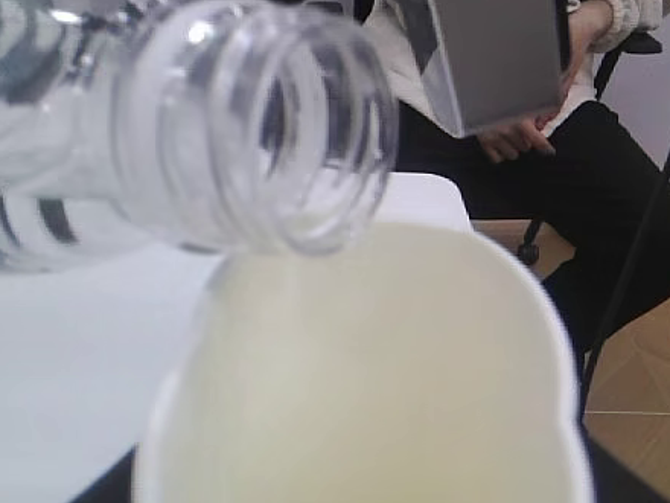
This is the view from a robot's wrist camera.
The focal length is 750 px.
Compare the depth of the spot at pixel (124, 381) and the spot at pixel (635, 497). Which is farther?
the spot at pixel (124, 381)
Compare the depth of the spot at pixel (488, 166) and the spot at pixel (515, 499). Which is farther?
the spot at pixel (488, 166)
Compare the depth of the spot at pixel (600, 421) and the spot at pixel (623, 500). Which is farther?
the spot at pixel (600, 421)
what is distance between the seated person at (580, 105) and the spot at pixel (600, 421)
55.7cm
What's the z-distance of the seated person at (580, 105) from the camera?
122.9cm
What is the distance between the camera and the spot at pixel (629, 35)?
132.7cm
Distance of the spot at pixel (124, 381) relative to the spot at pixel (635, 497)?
37.3cm
